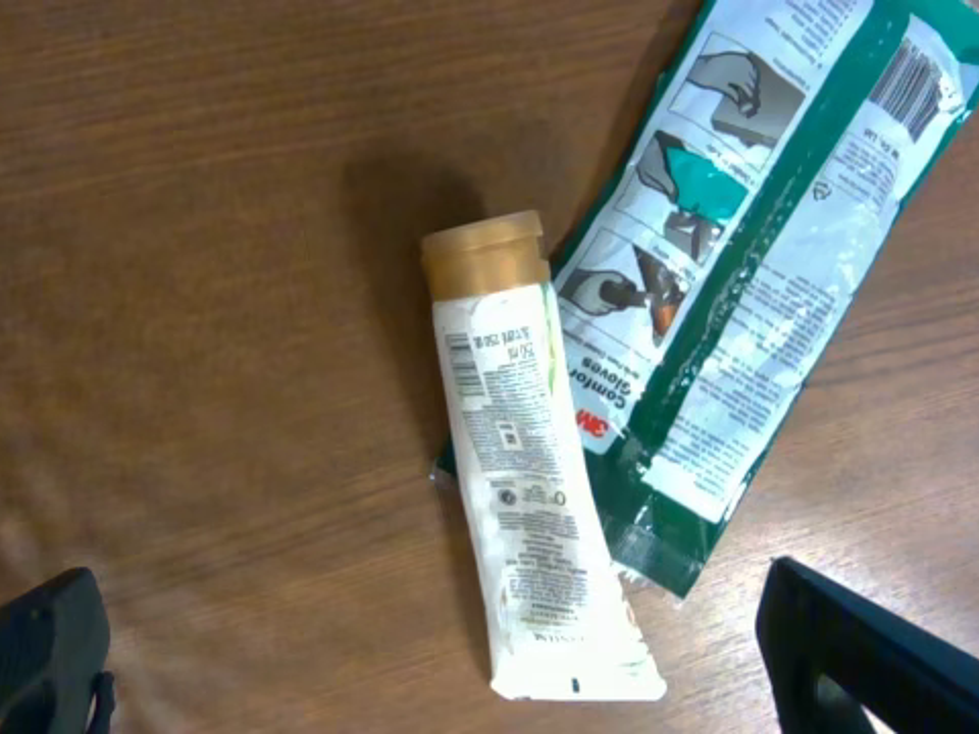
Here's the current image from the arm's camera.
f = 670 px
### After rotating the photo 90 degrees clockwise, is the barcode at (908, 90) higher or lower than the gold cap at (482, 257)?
Lower

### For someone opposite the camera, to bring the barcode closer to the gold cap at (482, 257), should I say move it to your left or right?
Right

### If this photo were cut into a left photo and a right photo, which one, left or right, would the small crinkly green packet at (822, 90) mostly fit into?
Right

